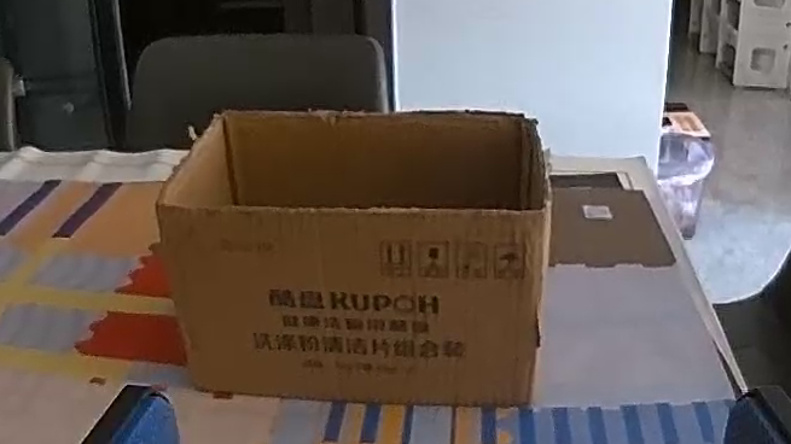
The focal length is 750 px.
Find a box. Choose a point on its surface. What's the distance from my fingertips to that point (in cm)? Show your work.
Where the fingertips would meet: pixel (458, 384), depth: about 12.9 cm
Box: pixel (343, 255), depth: about 42.0 cm
Forward = object depth - fingertip depth = 42.0 - 12.9 = 29.1 cm
Right of the fingertips: about -6.3 cm
Down from the fingertips: about 0.7 cm
Straight-line distance = sqrt(forward^2 + right^2 + down^2) = sqrt(29.1^2 + (-6.3)^2 + 0.7^2) = 29.8 cm
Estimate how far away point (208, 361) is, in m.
0.47
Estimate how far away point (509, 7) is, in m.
1.55
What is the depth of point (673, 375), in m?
0.50
